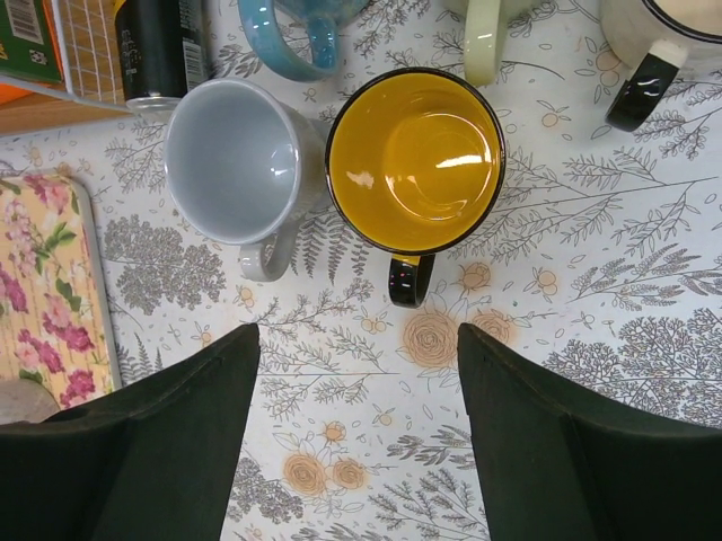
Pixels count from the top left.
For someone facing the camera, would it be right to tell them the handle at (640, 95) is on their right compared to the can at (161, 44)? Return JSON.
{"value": "no"}
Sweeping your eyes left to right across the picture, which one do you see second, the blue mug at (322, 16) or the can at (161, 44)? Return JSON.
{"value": "the blue mug"}
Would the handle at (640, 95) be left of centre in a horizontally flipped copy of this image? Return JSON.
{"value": "yes"}
